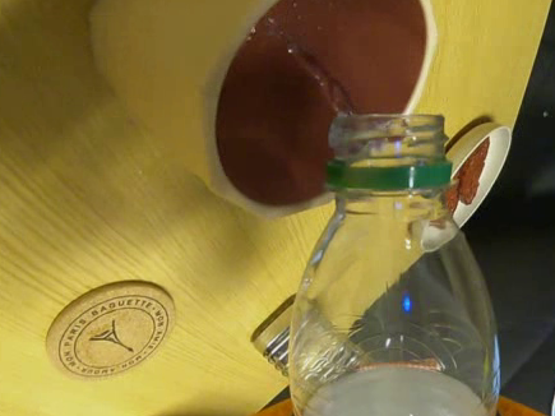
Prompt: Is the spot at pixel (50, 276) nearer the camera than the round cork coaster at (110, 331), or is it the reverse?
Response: Should be the spot at pixel (50, 276).

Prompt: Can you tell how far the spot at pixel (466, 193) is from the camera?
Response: 54.7 cm or so.

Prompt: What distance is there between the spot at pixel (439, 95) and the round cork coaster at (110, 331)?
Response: roughly 35.9 cm

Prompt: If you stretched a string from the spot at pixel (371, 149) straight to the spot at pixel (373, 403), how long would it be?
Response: About 6.6 cm, straight-line.

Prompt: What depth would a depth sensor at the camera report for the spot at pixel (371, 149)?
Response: I'd estimate 8.7 cm.

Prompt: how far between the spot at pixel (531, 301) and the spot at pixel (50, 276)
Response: 67.4 cm or so.

